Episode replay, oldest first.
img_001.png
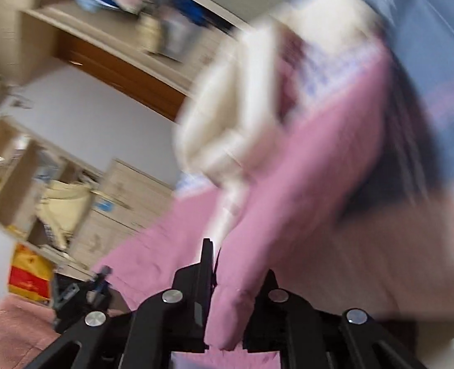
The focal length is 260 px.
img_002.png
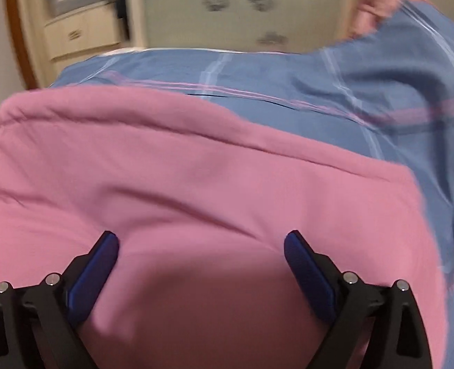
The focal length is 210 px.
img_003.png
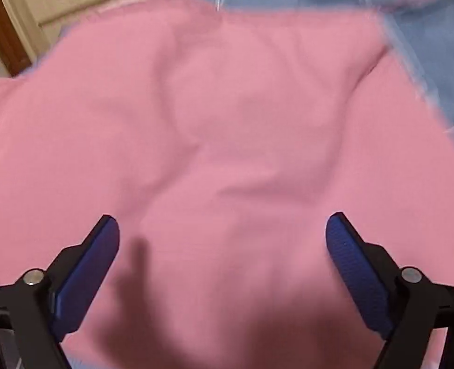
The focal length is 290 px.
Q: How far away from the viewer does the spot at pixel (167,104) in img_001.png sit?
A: About 2.40 metres
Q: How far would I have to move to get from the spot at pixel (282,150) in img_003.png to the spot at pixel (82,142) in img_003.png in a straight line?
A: About 0.13 metres
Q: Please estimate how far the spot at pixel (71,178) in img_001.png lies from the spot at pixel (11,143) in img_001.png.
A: About 0.72 metres
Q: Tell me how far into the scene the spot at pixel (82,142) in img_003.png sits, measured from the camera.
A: About 0.17 metres
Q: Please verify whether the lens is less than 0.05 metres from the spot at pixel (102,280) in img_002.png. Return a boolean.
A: False
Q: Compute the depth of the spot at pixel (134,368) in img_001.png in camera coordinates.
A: About 0.04 metres
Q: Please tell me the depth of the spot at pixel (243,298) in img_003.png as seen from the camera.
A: About 0.13 metres
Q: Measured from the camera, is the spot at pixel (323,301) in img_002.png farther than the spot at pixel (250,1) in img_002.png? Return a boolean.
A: False
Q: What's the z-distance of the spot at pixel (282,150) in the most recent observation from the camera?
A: About 0.16 metres
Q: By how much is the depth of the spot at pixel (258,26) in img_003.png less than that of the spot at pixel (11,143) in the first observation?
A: 1.46 metres
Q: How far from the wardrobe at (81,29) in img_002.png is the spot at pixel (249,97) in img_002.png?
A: About 0.89 metres
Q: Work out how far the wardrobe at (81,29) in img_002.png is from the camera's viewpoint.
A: About 0.59 metres
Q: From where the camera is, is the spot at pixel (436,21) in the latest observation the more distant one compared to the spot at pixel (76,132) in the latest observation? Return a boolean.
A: True
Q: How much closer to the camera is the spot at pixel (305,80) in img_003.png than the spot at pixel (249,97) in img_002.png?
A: 0.17 metres
